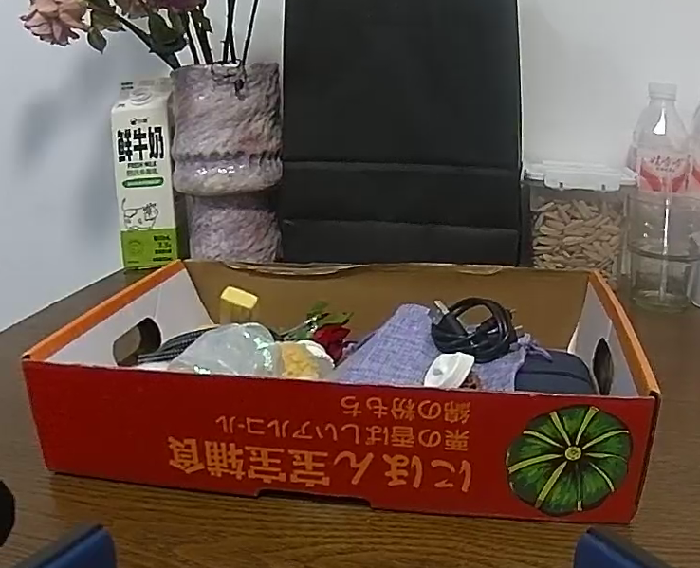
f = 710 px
From the yellow block at (240, 303) to the purple cloth pouch at (404, 339) it is 3.9 inches.
Measured in 3D, the distance from the red cardboard box at (309, 448) to pixel (157, 468) is 3.4 inches.
From the look of it, the purple cloth pouch at (404, 339) is 16.6 inches from the camera.
The distance from the camera to the red cardboard box at (309, 448) comes out to 13.0 inches.
From the look of it, pixel (540, 97) is 30.3 inches from the camera.
Of pixel (543, 138) and the yellow block at (240, 303), the more remote from the camera is pixel (543, 138).
Relative to the camera, pixel (157, 468) sits at a depth of 13.9 inches.
